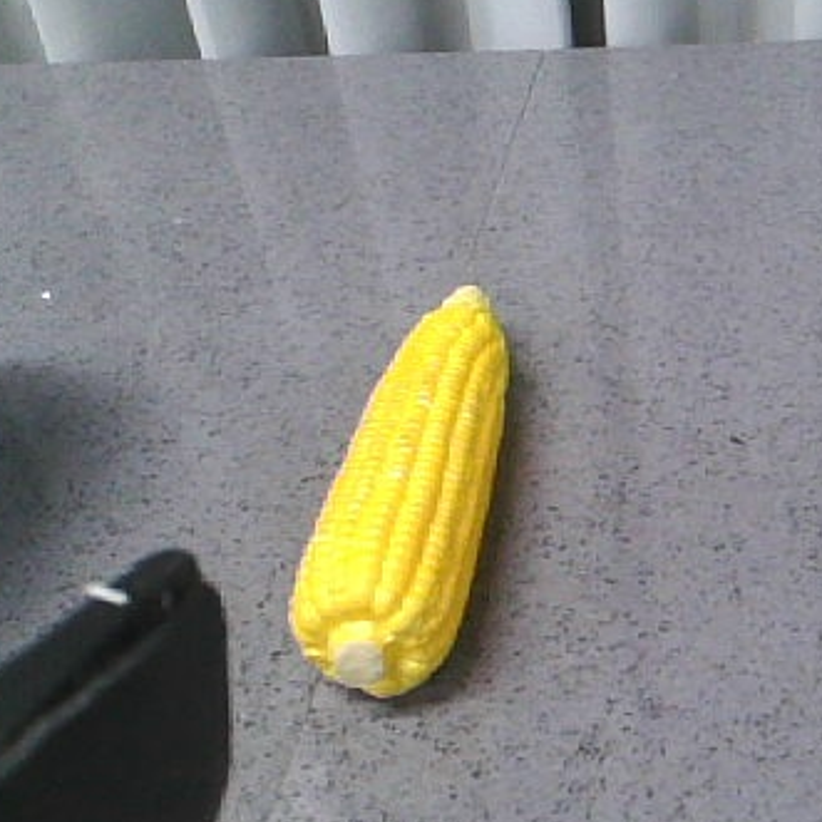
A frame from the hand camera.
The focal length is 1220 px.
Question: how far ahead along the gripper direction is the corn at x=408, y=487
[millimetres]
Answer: Something like 221 millimetres.

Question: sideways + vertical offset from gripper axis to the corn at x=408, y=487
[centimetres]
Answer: You'd move 5.9 centimetres left and 11.0 centimetres down.

